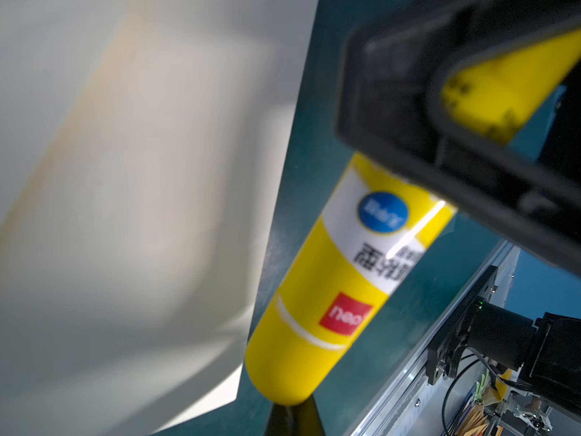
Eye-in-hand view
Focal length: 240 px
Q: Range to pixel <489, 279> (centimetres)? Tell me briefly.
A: I'd estimate 33.9 centimeters.
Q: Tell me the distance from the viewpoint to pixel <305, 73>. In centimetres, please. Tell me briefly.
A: Approximately 9.1 centimeters.
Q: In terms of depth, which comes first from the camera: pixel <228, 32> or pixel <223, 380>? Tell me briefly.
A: Pixel <228, 32> is nearer.
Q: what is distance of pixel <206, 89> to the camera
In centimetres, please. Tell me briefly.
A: Depth: 6.9 centimeters.
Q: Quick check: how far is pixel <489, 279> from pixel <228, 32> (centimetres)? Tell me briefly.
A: Roughly 42.4 centimeters in a straight line.
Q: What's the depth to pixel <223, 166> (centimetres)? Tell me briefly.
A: Pixel <223, 166> sits about 7.7 centimeters away.
